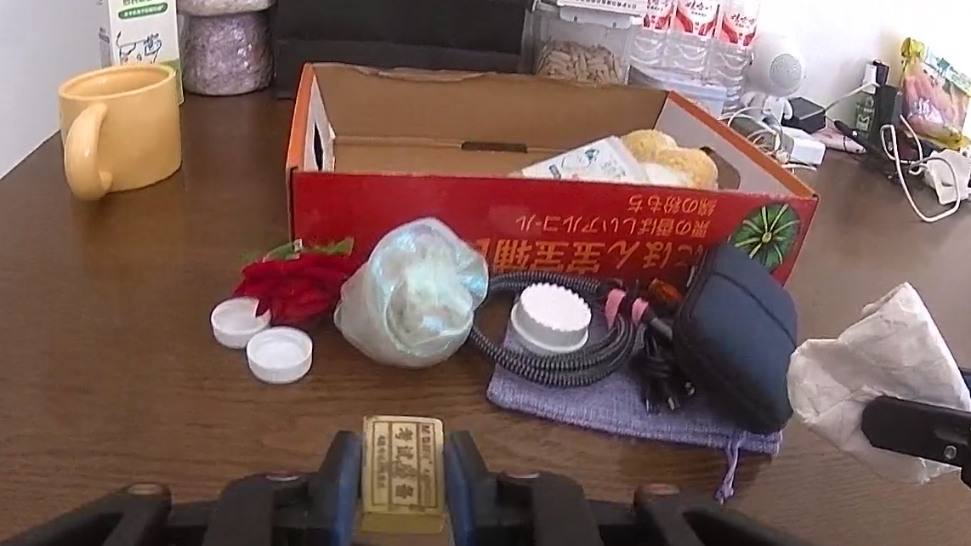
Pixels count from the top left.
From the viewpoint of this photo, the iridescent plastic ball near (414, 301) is 26.4 cm away.
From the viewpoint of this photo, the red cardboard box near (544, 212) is 32.7 cm away.
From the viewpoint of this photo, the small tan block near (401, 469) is 14.3 cm away.
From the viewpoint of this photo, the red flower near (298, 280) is 29.1 cm away.
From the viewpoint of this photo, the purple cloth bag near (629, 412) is 27.2 cm away.
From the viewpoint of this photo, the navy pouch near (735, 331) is 25.5 cm away.
